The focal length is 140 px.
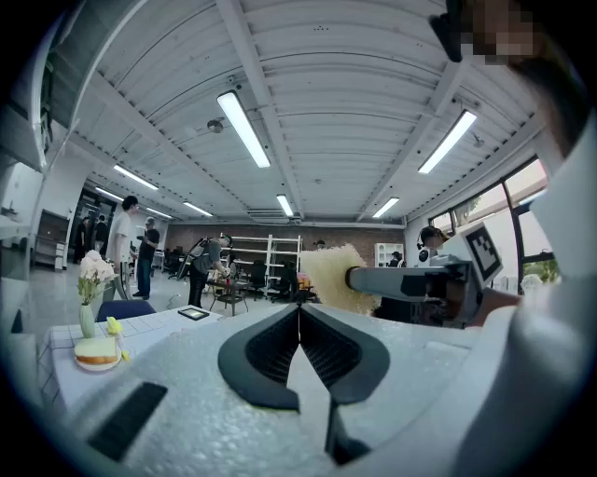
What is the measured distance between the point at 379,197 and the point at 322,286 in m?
3.584

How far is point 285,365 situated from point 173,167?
3902mm

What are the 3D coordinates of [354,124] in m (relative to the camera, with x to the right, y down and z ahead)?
(0.758, -1.493, 1.532)

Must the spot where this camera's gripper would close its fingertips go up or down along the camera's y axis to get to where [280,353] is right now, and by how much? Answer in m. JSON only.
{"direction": "down", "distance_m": 0.027}

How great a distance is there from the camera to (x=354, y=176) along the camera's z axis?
2.664 m

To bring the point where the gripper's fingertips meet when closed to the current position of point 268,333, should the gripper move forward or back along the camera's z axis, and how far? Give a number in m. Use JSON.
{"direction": "back", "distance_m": 0.041}

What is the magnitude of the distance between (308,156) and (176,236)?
5.580 meters

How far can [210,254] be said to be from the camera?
1.918 metres

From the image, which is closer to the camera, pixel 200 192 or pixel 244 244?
pixel 200 192

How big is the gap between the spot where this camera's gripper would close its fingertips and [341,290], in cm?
5.0

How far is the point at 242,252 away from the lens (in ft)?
14.803

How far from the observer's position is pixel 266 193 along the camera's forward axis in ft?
11.787

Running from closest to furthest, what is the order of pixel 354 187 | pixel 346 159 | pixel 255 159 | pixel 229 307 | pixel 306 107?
1. pixel 306 107
2. pixel 255 159
3. pixel 346 159
4. pixel 229 307
5. pixel 354 187

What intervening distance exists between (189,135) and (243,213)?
11.050ft

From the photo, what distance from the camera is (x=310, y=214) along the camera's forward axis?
4659 mm

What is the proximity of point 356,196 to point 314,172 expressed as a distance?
4.602ft

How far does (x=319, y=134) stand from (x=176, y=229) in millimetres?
5990

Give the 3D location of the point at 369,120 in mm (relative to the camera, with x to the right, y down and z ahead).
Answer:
(937, -1508, 1430)

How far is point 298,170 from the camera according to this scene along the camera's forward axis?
2.653 m

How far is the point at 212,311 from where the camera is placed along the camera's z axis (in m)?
2.245

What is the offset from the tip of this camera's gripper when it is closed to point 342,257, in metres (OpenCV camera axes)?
(0.041, -0.028, 0.041)

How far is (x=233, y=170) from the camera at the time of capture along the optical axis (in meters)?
2.684

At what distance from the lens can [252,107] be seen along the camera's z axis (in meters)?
1.211

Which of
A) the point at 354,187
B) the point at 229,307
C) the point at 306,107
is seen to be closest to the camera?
the point at 306,107

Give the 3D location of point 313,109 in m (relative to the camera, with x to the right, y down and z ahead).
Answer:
(0.188, -1.545, 1.384)

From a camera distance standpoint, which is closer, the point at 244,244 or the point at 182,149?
the point at 182,149

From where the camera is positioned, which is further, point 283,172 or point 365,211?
point 365,211
